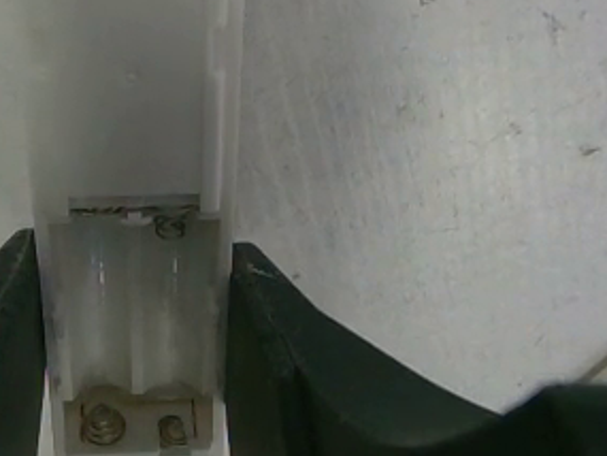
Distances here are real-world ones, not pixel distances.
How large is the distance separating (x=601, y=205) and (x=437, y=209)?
0.091 ft

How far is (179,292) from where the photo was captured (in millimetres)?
133

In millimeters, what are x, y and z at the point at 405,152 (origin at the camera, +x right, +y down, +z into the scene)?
(17, -13, 147)

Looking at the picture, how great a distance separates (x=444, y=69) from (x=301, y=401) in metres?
0.073

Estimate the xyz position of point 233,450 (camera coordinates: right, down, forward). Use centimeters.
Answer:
(-1.1, 3.4, 13.1)

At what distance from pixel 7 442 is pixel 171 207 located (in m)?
0.042

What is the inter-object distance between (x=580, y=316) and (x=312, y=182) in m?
0.059

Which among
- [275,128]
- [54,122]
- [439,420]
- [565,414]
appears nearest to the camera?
[565,414]

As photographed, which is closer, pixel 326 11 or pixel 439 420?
pixel 439 420

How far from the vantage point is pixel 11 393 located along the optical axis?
10.1cm

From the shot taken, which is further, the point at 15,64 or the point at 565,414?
the point at 15,64

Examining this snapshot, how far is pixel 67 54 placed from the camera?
0.357ft

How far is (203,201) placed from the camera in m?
0.125

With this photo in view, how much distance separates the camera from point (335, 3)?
130 millimetres

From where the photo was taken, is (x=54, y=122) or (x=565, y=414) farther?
(x=54, y=122)

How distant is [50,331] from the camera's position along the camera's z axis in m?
0.133

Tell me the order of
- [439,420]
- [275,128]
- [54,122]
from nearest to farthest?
1. [439,420]
2. [54,122]
3. [275,128]

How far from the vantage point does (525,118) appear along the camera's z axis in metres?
0.144

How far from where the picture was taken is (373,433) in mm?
65

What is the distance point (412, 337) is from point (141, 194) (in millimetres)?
72

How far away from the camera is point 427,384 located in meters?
0.089

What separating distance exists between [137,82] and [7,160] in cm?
4.4

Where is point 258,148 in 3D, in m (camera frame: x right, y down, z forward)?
(-0.008, -0.014, 0.145)
